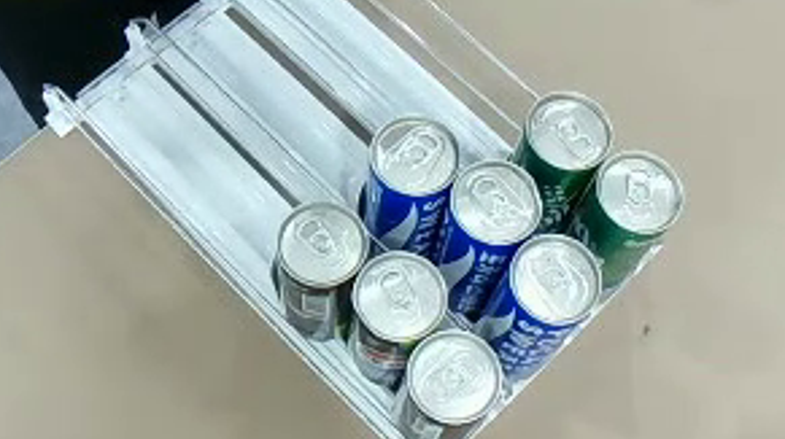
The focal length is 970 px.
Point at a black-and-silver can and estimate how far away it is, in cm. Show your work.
Pixel: (403, 289)
Edges: (355, 287), (424, 339)
Apparent span = sqrt((424 - 355)^2 + (339 - 287)^2) = 86 px
Real span ≈ 4.7 cm
Distance from the camera = focal length * real span / apparent span = 970 * 4.7 / 86 = 53.0 cm
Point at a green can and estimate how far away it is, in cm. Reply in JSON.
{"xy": [635, 200], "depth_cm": 53.3}
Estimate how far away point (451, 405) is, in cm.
51.4
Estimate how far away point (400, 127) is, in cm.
54.2
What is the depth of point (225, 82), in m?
0.70
